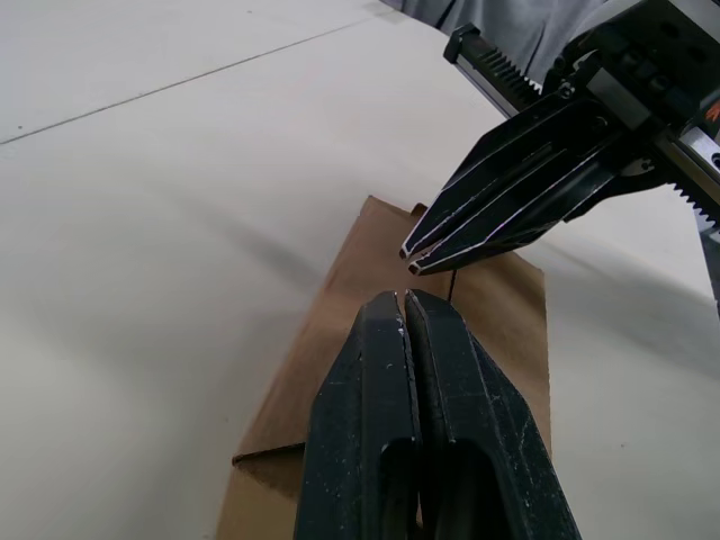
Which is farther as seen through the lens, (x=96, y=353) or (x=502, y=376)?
(x=96, y=353)

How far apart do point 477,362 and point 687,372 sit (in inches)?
9.76

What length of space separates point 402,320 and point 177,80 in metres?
0.27

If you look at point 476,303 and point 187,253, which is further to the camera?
point 187,253

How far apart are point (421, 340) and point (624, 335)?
23.1 cm

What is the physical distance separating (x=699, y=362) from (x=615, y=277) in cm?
6.9

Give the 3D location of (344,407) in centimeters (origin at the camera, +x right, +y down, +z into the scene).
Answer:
(-0.2, 2.0, 6.2)

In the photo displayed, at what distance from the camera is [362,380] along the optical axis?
6.4cm

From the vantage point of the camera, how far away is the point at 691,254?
1.153 feet

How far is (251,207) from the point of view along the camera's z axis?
0.738 ft

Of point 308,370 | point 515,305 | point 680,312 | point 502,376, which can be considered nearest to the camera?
point 502,376

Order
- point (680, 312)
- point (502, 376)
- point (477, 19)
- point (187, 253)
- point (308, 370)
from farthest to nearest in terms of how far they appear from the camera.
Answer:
1. point (477, 19)
2. point (680, 312)
3. point (187, 253)
4. point (308, 370)
5. point (502, 376)

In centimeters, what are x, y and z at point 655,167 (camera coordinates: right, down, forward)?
(8.5, -2.9, 12.5)

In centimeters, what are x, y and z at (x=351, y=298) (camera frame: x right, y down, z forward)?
(-0.2, 0.8, 11.9)

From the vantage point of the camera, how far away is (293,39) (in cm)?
39.0

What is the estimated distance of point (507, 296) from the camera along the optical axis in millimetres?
140

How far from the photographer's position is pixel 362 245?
132mm

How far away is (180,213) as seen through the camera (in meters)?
0.21

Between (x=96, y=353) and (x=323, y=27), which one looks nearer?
(x=96, y=353)

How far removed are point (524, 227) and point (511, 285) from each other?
4.2 cm

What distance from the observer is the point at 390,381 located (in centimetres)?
6.3

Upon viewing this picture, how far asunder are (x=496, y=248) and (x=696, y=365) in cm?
22.7

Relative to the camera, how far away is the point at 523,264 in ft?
0.50
